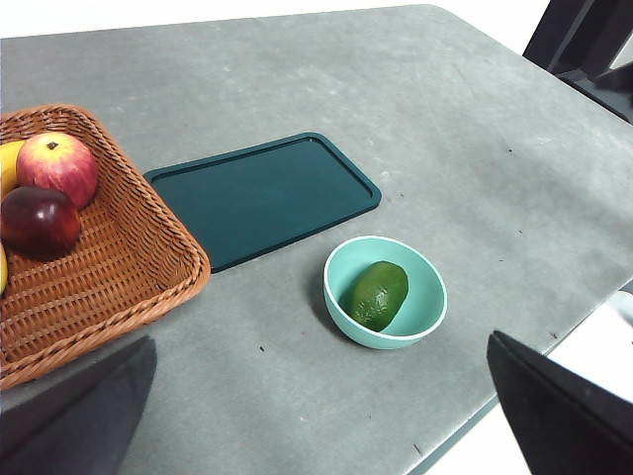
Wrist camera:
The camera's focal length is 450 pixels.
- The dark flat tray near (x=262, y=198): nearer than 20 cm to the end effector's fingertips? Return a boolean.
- false
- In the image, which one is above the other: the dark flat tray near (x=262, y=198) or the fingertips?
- the dark flat tray near (x=262, y=198)
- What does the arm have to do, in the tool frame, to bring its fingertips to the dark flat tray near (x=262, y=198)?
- left: 7.6 cm, then down: 7.5 cm, then forward: 42.4 cm
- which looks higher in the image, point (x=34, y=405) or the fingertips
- the fingertips
